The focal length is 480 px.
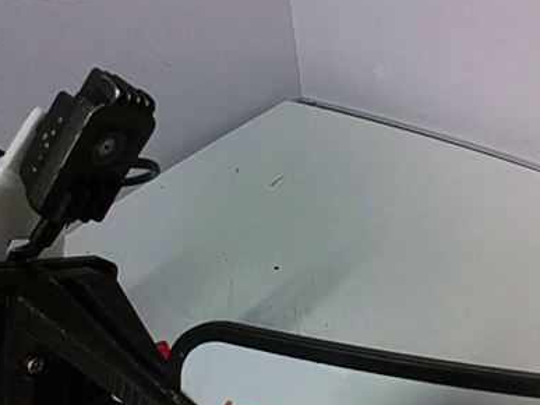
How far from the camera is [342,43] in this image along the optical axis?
2.294ft

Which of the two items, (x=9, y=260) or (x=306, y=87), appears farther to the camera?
(x=306, y=87)

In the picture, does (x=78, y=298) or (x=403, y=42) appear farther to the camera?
(x=403, y=42)

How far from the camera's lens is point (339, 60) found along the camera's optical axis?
71.9 cm

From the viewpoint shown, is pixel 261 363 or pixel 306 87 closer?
pixel 261 363

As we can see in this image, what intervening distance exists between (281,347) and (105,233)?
1.483ft

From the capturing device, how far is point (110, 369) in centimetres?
14.4

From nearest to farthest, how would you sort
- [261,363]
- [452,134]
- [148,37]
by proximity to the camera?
[261,363], [148,37], [452,134]

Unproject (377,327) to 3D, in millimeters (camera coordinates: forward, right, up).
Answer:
(371, 86, -100)

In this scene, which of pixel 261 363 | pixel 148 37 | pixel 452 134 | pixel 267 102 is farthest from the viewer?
pixel 267 102

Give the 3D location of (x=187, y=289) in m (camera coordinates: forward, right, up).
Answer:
(0.443, -0.078, -0.081)

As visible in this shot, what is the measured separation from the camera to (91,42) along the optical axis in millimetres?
526

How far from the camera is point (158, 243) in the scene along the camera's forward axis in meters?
0.509

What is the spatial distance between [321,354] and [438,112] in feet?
1.897

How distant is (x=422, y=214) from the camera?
0.482 m

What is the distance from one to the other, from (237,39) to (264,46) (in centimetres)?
5.6

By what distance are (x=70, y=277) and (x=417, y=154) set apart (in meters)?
0.491

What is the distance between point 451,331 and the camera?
13.93 inches

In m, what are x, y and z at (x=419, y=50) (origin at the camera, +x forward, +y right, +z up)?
(0.610, 0.199, 0.208)

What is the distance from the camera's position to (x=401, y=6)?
594 mm

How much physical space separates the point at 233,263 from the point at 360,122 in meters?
0.318

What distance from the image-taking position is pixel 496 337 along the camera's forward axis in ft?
1.116

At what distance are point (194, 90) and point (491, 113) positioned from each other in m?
0.402
